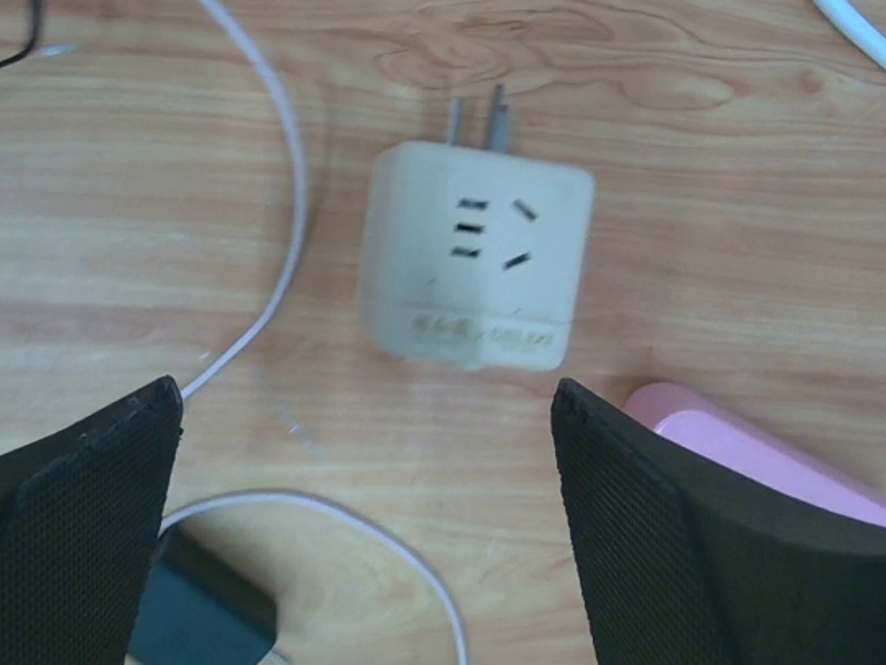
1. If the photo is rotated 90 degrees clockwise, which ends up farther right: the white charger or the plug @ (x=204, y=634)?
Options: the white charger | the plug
the white charger
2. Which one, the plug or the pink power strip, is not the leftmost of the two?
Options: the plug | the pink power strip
the pink power strip
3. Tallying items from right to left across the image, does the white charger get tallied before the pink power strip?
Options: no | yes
no
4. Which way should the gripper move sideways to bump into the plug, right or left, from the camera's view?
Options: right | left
left
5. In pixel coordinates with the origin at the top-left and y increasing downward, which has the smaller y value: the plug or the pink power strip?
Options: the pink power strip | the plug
the pink power strip
